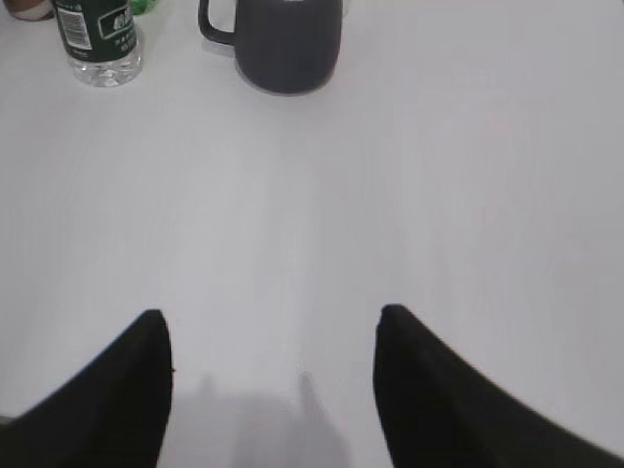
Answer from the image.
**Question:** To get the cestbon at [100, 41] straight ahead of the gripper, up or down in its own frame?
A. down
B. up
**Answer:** B. up

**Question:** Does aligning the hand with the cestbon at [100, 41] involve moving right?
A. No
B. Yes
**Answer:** A. No

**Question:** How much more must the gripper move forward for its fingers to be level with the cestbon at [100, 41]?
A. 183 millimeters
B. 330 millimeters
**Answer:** B. 330 millimeters

